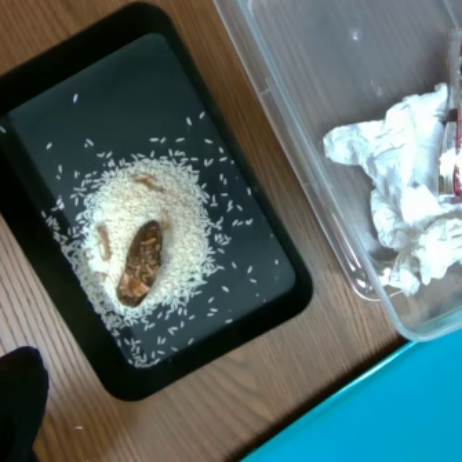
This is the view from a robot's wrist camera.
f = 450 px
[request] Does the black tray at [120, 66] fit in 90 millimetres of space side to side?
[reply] No
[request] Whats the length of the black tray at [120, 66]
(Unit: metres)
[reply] 0.28 metres
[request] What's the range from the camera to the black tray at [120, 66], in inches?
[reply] 14 inches
